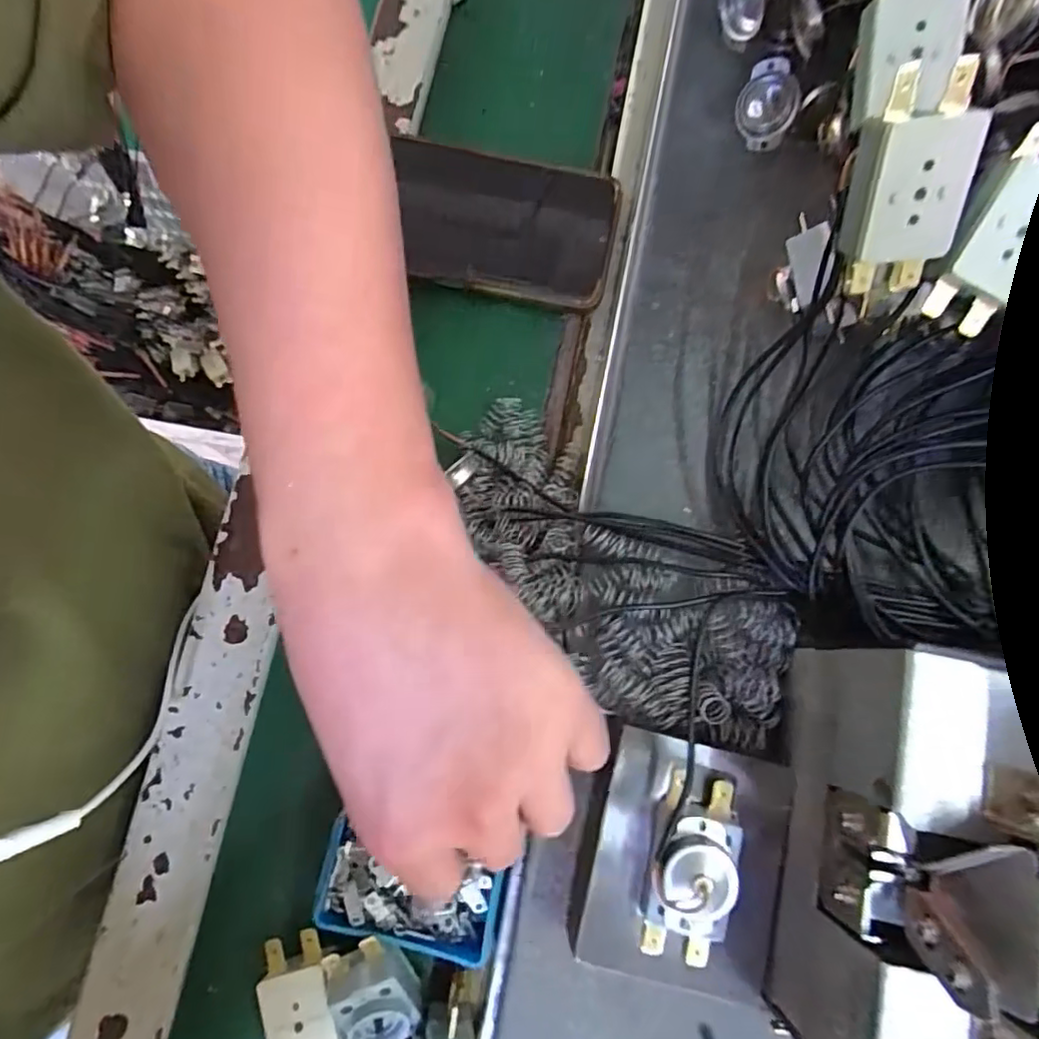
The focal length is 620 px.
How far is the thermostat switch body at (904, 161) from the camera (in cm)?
18.6
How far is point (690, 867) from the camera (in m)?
0.200
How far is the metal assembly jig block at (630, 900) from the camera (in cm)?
23.0
